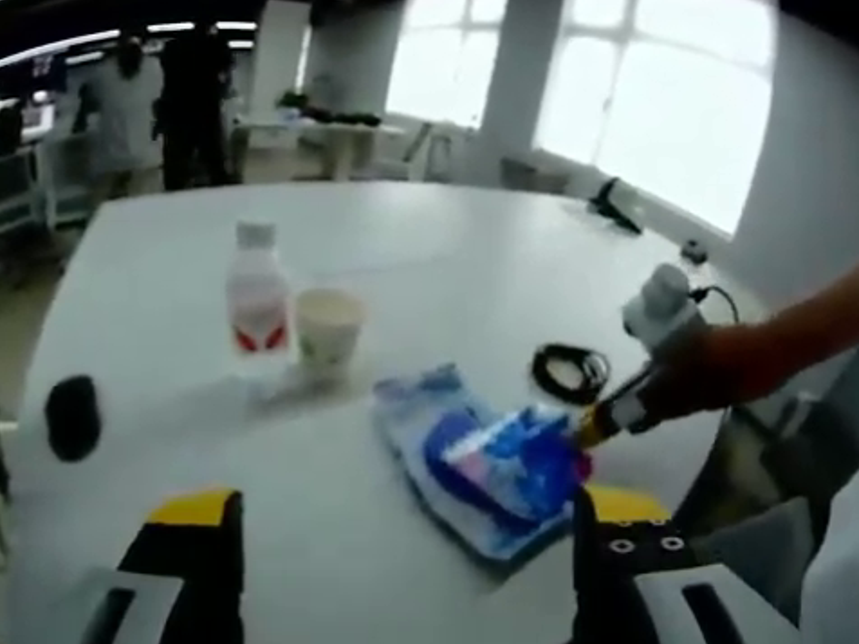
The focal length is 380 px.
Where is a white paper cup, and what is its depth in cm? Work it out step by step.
Position in the image: (331, 314)
Edges: (331, 289), (331, 377)
Size in the image = 377 - 289 = 88 px
Actual size ≈ 9.0 cm
Distance from the camera = focal length × actual size / size in the image = 380 × 9.0 / 88 = 38.9 cm
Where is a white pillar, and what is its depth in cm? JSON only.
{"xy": [282, 29], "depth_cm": 416.4}
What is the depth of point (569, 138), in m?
2.54
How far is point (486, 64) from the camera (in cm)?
296.5
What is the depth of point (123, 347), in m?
0.36
